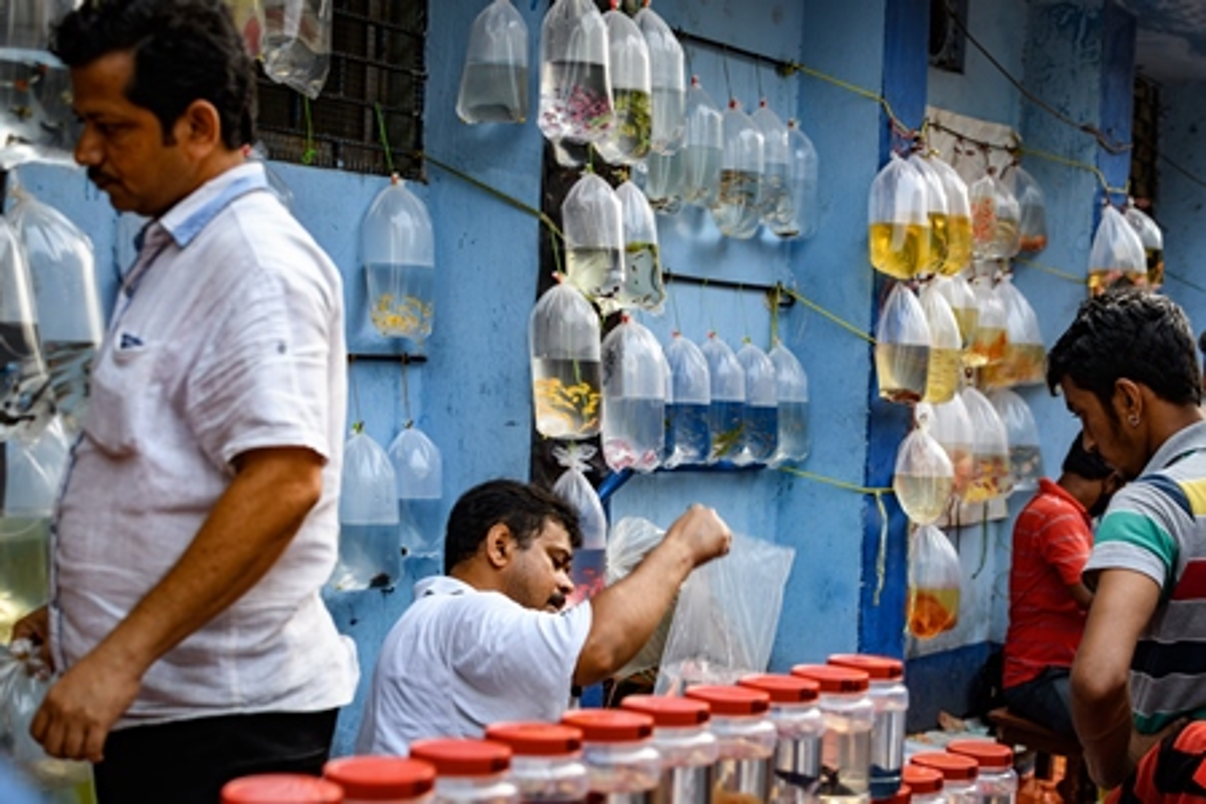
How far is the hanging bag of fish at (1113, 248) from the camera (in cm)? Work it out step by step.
Endpoints: (1108, 201), (1108, 287)
Real span ≈ 37.2 cm
Span in pixels = 287 − 201 = 86 px
Focal length ≈ 1640 px
Depth = focal length × real span / span in pixels = 1640 × 37.2 / 86 = 709.4 cm
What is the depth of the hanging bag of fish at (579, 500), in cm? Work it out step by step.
Endpoints: (570, 444), (586, 550)
Real span ≈ 29.8 cm
Span in pixels = √((586 − 570)² + (550 − 444)²) = 107 px
Depth = focal length × real span / span in pixels = 1640 × 29.8 / 107 = 456.7 cm
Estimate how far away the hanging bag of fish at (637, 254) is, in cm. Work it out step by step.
Endpoints: (626, 177), (609, 313)
Real span ≈ 39.2 cm
Span in pixels = √((626 − 609)² + (313 − 177)²) = 137 px
Depth = focal length × real span / span in pixels = 1640 × 39.2 / 137 = 469.3 cm
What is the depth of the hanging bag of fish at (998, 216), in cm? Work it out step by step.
Endpoints: (991, 172), (995, 260)
Real span ≈ 35.5 cm
Span in pixels = √((995 − 991)² + (260 − 172)²) = 88 px
Depth = focal length × real span / span in pixels = 1640 × 35.5 / 88 = 661.6 cm
